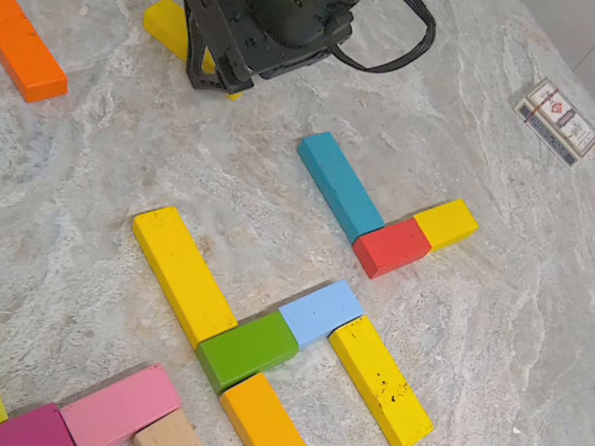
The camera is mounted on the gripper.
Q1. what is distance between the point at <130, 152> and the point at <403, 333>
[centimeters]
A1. 22.6 cm

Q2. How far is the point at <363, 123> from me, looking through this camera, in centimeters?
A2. 50.9 cm

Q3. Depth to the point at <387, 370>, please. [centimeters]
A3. 37.2 cm

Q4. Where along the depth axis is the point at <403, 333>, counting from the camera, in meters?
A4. 0.401 m

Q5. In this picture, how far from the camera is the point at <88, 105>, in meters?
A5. 0.413 m

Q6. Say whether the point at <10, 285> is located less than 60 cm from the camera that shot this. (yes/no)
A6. yes

